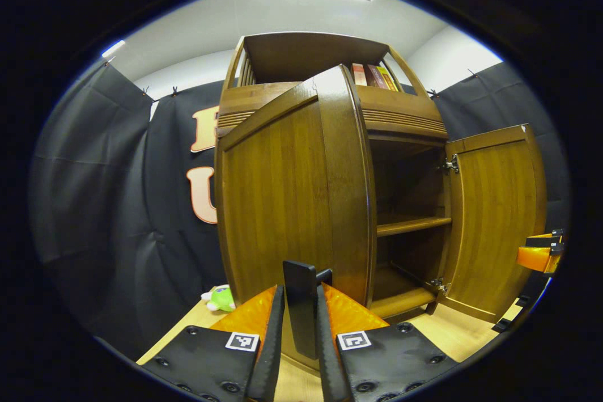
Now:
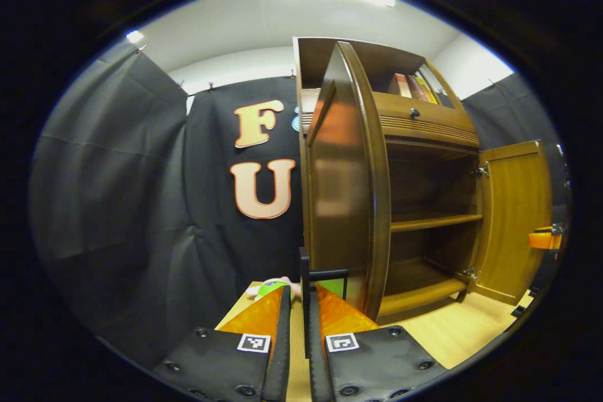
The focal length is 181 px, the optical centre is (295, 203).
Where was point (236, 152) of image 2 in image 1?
[192, 156]
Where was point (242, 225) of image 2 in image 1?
[199, 230]
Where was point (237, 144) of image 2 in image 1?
[192, 148]
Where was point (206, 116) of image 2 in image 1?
[167, 121]
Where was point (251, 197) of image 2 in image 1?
[206, 201]
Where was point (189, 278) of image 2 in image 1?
[153, 282]
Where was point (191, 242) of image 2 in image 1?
[153, 247]
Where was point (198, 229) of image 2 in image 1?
[160, 235]
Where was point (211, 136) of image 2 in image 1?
[170, 142]
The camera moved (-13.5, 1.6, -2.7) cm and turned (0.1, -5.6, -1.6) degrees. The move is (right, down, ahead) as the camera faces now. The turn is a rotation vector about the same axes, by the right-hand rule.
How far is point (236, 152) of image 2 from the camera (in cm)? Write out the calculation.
Match in image 1: (192, 156)
Lens distortion: too large to triangulate
Depth by eye: about 86.7 cm
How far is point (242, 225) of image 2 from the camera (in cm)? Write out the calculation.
Match in image 1: (199, 230)
Lens distortion: too large to triangulate
Depth by eye: about 90.5 cm
